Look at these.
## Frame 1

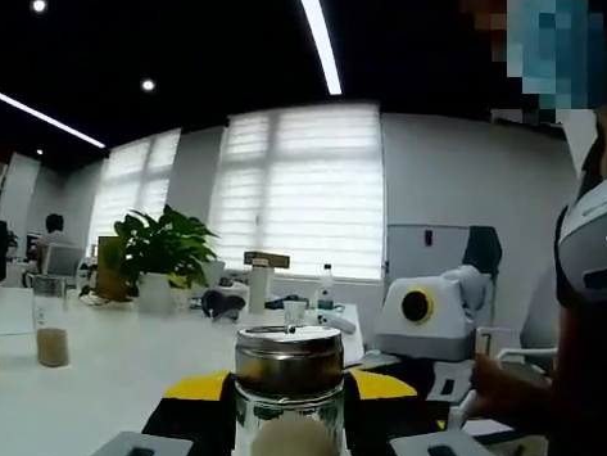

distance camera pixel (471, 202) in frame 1 Depth: 2.01 metres.
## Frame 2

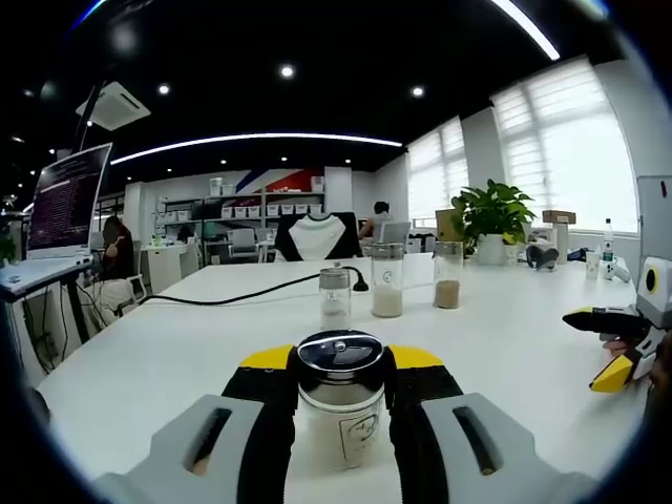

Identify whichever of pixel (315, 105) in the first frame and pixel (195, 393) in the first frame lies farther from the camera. Pixel (315, 105) in the first frame.
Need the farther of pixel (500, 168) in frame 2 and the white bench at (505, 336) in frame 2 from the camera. Pixel (500, 168) in frame 2 is more distant.
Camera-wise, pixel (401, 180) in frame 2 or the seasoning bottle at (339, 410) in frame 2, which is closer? The seasoning bottle at (339, 410) in frame 2, by the look of it.
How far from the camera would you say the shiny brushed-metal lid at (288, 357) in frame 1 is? I'd estimate 0.08 metres.
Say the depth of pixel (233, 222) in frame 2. About 4.67 metres from the camera.
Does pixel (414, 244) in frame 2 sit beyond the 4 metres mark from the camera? no
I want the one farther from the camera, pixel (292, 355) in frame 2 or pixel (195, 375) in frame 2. Pixel (195, 375) in frame 2 is deeper.
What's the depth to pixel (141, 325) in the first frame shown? Pixel (141, 325) in the first frame shown sits about 0.55 metres away.
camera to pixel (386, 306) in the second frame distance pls Around 0.35 metres.
